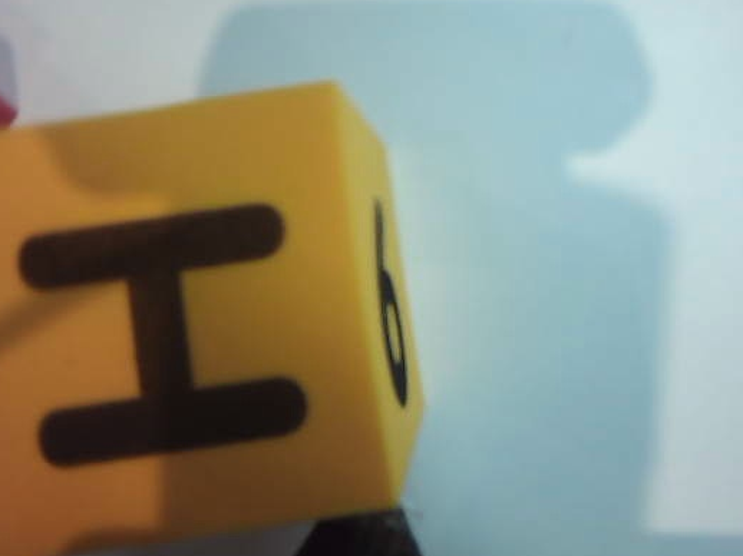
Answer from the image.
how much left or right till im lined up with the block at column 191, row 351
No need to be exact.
2 cm to the left.
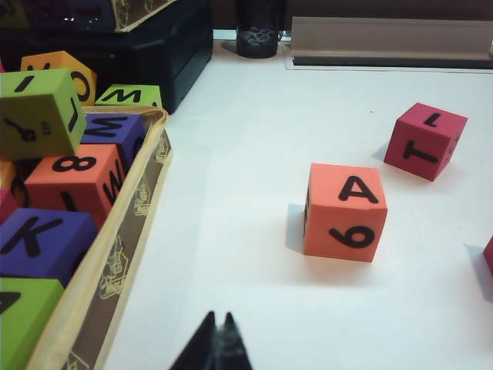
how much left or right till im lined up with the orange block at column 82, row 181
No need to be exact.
11 cm to the left.
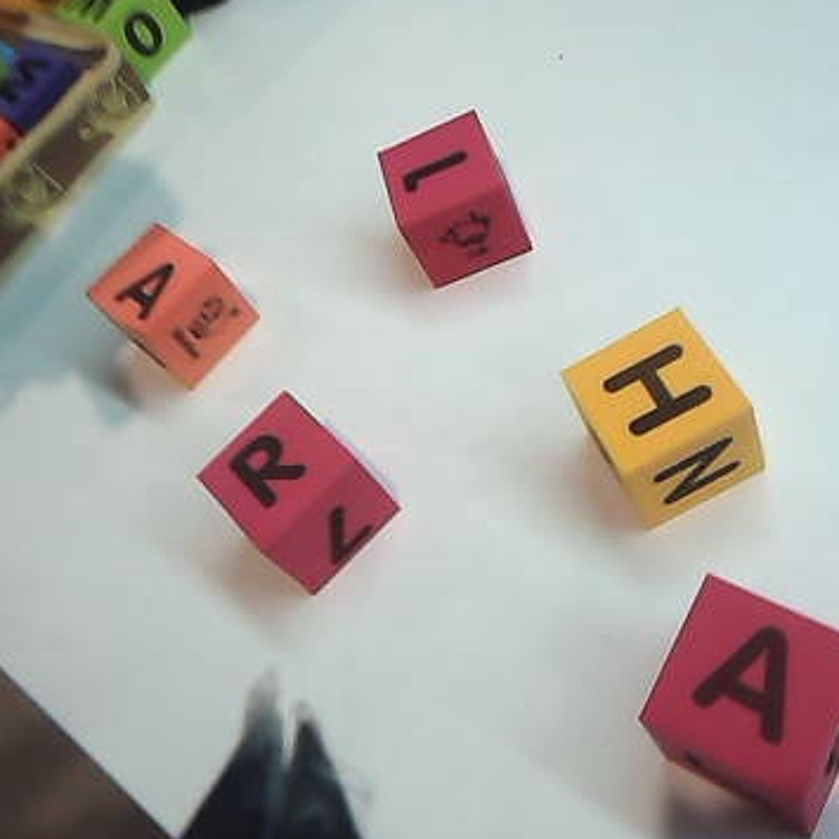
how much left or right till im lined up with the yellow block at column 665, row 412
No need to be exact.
10 cm to the right.
